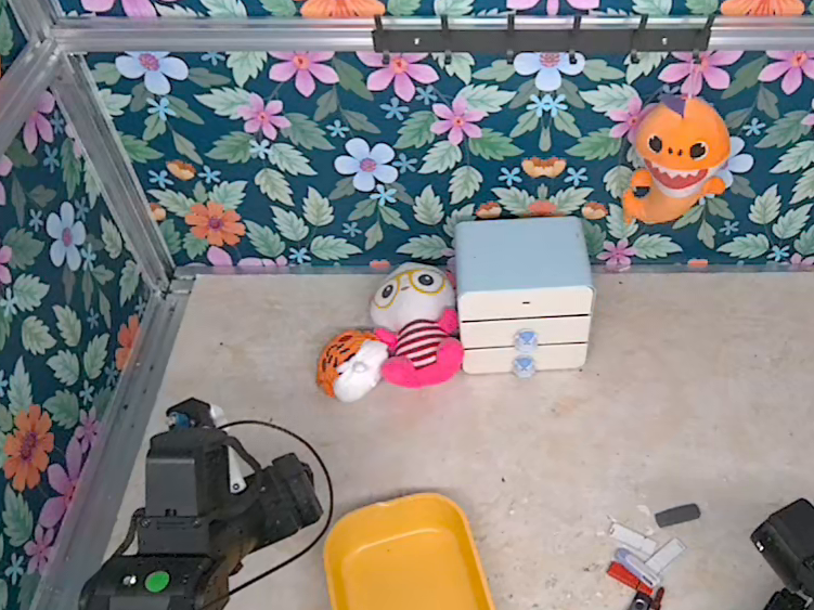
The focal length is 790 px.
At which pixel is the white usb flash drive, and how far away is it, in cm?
(623, 537), 94.7 cm
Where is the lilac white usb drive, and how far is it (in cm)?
(671, 549), 93.4 cm
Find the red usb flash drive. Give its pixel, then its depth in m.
(622, 572), 0.921 m
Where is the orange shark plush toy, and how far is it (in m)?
(683, 142), 0.982 m
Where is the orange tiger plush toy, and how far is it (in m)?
(351, 364), 1.035 m
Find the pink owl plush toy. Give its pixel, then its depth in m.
(416, 310), 1.085 m
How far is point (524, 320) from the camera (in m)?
1.01
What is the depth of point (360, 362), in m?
1.04
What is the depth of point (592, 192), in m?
1.17
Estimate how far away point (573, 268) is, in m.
1.02
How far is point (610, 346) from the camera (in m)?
1.14
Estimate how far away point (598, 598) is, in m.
0.91
